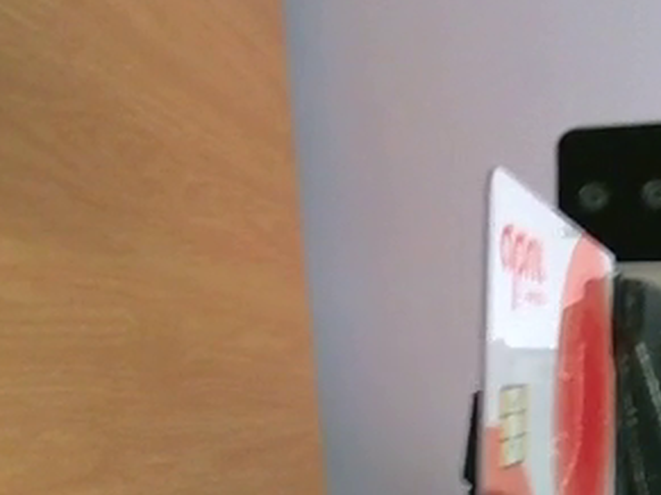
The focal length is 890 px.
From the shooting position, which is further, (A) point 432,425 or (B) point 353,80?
(B) point 353,80

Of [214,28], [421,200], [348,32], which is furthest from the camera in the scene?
[348,32]

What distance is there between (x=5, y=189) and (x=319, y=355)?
0.429 meters

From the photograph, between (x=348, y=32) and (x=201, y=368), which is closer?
(x=201, y=368)

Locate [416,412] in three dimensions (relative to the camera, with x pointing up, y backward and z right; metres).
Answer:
(-0.151, -0.804, 0.080)

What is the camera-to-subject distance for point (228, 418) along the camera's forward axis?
0.642 m

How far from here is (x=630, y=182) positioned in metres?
0.250

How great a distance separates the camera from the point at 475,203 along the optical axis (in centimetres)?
82.3

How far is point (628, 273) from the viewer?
0.816 ft

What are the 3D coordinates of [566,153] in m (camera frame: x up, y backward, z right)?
(0.028, -0.258, 0.070)

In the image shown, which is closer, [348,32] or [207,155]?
[207,155]

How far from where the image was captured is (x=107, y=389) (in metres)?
0.517

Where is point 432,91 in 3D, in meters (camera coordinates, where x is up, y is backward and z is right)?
(0.149, -0.861, 0.100)

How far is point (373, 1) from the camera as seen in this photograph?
0.906m

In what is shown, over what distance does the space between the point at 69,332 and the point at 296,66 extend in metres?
0.494

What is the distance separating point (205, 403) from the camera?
0.618 meters

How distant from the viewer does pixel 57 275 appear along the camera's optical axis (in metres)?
0.495

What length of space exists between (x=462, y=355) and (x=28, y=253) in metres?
0.435

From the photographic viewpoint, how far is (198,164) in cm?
67.0

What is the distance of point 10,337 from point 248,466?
257 millimetres

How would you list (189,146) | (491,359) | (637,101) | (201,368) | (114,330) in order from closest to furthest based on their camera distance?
(491,359) → (114,330) → (201,368) → (189,146) → (637,101)

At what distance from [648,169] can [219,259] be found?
46.0 cm

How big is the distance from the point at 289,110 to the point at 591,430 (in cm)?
71.8
